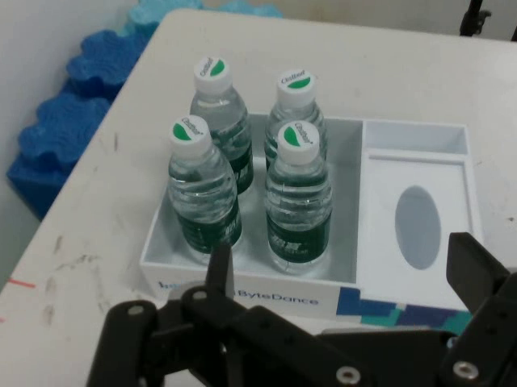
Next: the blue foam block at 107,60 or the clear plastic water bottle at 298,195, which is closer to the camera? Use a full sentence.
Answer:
Comparing the blue foam block at 107,60 and the clear plastic water bottle at 298,195, the smaller distance from the camera belongs to the clear plastic water bottle.
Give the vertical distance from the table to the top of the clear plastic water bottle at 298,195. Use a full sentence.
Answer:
The top of the clear plastic water bottle at 298,195 is 7.5 inches above the table.
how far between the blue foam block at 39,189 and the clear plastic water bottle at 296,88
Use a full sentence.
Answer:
The 3D distance between the blue foam block at 39,189 and the clear plastic water bottle at 296,88 comes to 18.5 inches.
